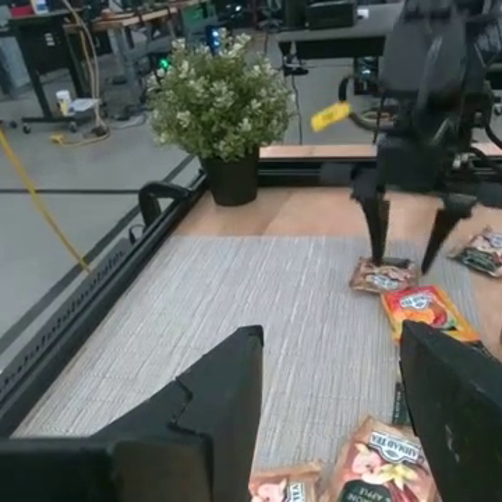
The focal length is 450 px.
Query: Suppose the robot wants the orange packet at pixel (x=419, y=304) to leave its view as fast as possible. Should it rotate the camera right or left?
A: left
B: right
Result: A
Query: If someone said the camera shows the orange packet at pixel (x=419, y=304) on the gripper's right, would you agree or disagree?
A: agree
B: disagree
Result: A
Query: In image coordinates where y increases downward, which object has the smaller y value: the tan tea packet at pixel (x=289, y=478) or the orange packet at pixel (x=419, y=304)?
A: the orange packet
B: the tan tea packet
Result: A
